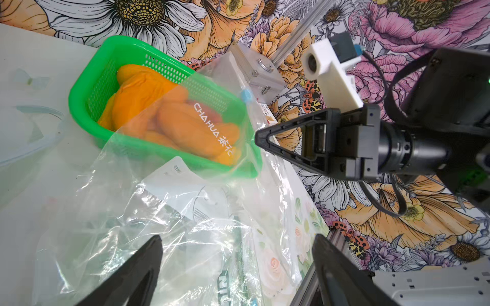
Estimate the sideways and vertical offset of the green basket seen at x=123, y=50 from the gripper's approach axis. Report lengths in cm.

Left by 24.7 cm and up by 9.7 cm

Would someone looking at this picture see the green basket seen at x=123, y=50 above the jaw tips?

Yes

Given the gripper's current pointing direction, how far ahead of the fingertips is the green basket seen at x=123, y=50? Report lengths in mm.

352 mm

